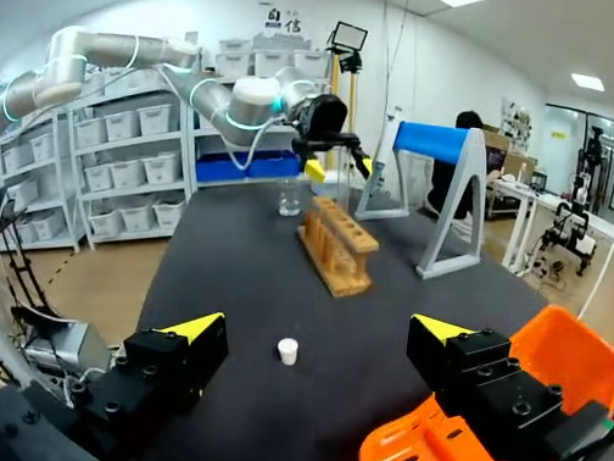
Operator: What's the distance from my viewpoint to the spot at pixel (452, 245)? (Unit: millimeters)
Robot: 536 mm.
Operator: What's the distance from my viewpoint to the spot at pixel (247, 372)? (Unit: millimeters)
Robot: 254 mm.
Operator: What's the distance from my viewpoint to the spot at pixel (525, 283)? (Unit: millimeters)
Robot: 374 mm.
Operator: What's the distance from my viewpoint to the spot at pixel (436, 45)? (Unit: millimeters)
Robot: 2386 mm.
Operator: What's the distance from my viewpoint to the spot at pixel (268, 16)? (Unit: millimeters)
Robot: 1902 mm.
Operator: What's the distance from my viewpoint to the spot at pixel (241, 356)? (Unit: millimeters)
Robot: 275 mm.
